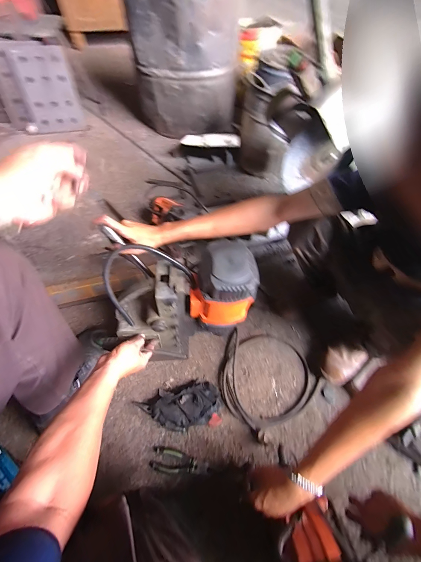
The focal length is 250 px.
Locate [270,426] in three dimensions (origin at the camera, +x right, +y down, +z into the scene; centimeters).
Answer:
(17.3, 41.6, 72.1)

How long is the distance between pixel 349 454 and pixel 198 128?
63.05 inches

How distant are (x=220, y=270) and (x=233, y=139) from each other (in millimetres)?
1007

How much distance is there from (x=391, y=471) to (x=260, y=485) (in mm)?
457

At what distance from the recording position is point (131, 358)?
533 mm

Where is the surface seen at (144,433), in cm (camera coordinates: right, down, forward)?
(-18.1, 42.3, 69.7)

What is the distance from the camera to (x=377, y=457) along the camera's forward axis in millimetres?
711

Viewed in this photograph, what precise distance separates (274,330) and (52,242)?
935 millimetres

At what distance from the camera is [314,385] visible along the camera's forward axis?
2.599 feet

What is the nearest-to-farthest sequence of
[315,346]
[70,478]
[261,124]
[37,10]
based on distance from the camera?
[70,478] < [315,346] < [261,124] < [37,10]

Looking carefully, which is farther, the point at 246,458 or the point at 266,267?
the point at 266,267

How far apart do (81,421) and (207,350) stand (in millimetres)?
479

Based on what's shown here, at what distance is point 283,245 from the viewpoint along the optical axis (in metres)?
1.00

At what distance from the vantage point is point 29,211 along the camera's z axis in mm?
342

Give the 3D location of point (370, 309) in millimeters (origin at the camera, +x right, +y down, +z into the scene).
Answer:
(433, 78, 680)

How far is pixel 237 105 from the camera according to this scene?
146.8 centimetres

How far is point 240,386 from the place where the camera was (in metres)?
0.79

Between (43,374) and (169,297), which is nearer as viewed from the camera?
(169,297)

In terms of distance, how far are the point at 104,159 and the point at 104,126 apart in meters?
0.34

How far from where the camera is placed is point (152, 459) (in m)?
0.66

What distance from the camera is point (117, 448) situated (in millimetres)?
673

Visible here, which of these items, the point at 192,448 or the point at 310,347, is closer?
the point at 192,448

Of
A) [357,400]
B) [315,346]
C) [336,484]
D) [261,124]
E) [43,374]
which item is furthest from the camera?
[261,124]
